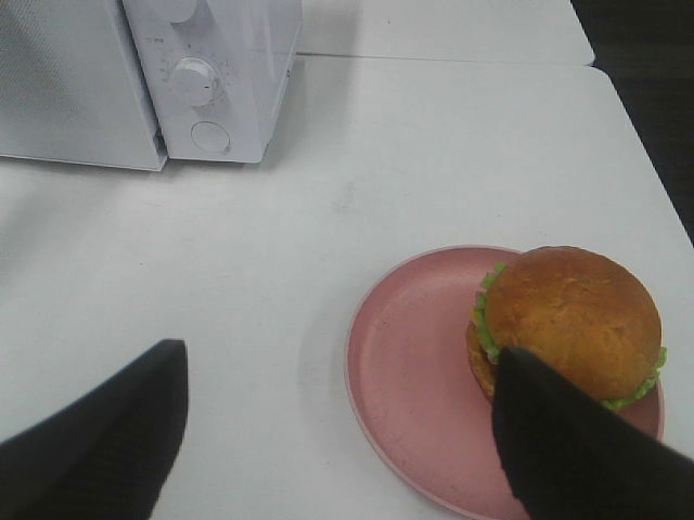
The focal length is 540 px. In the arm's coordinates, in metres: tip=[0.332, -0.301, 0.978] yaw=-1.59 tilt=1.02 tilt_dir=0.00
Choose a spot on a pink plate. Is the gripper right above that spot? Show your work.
Pink plate: pixel (407, 379)
Where the gripper would land: below the picture
Error right in the picture: about 0.040 m
Error up in the picture: about 0.104 m
Picture right, in the arm's axes = (cos(yaw), sin(yaw)) = (cos(-1.59), sin(-1.59)) = (-0.019, -1.000)
Picture up, in the arm's axes = (-sin(yaw), cos(yaw)) = (1.000, -0.019)
Move = error right * picture right + error up * picture up = 0.040 * (-0.019, -1.000) + 0.104 * (1.000, -0.019) = (0.103, -0.042) m
Target = tip + move = (0.332, -0.301) + (0.103, -0.042) = (0.435, -0.343) m
Distance to move = sqrt(0.103^2 + (-0.042)^2) = 0.111 m
Lined up (within 0.02 m)? 0.111 >= 0.02, so no
